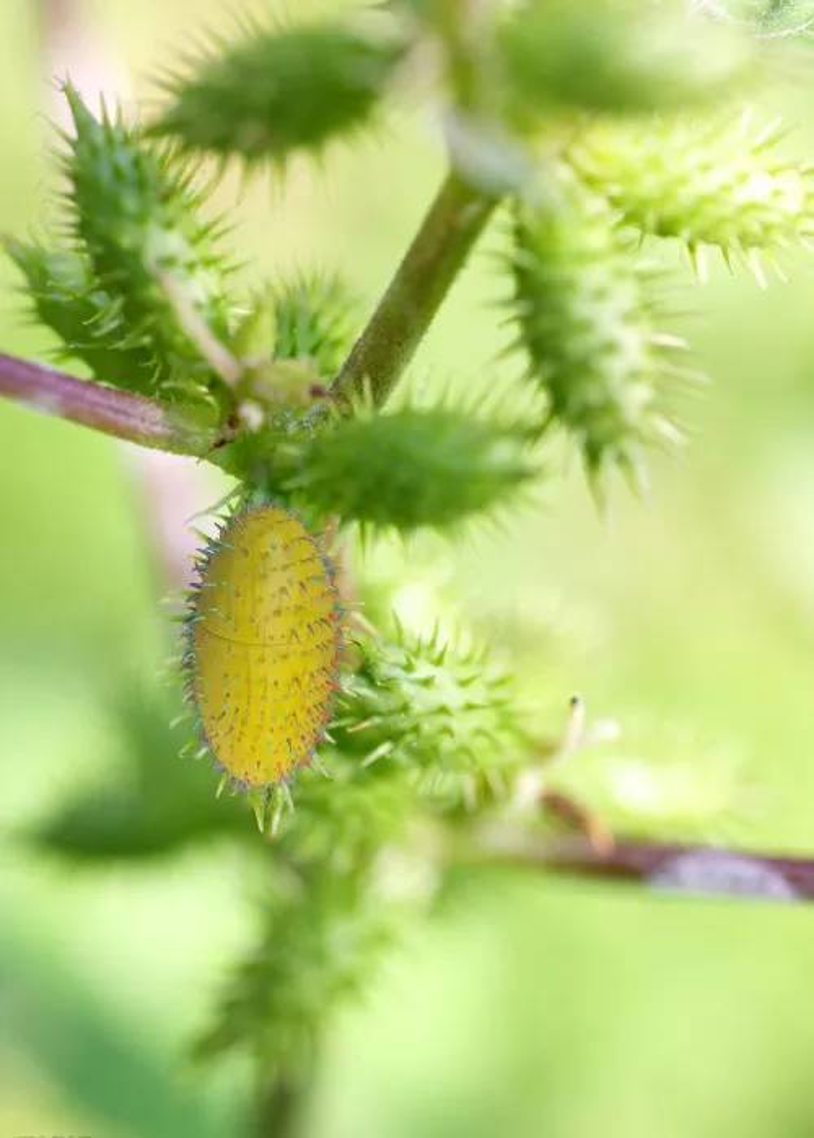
**Question:** Looking at the green spiny bur near (147, 245), how wide is it? Tell me briefly.
**Answer:** It's about 1 cm across.

**Question:** I'm curious how long the green spiny bur near (147, 245) is. Tell me briefly.
**Answer:** I make the green spiny bur near (147, 245) about 2 cm.

**Question:** Ignore everything else; how wide is the yellow spiny bur near (262, 647)? Tell me briefly.
**Answer:** I'd put it at 1 cm.

**Question:** Checking: how far is the yellow spiny bur near (262, 647) from my camera right now? Tell me briefly.
**Answer:** That's 19 cm.

**Question:** How wide do my fingers need to spread to hold the spiny bur near (591, 328)? Tell me briefly.
**Answer:** 1 cm or so.

